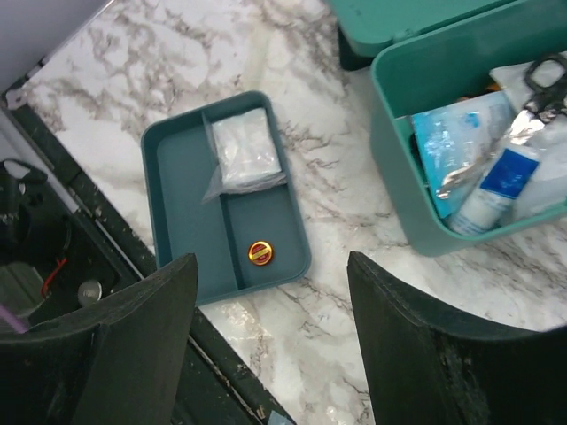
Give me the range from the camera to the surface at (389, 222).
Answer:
14 in
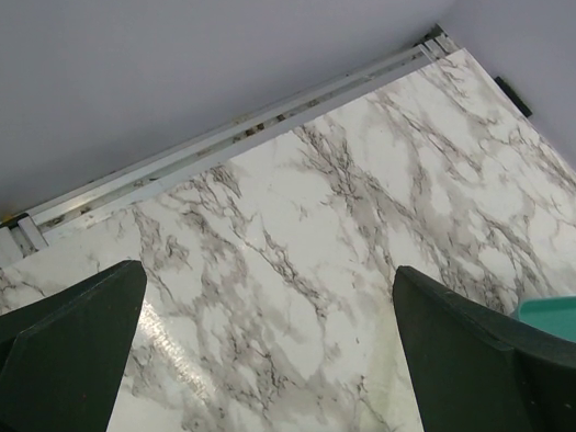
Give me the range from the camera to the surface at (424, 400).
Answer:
5 in
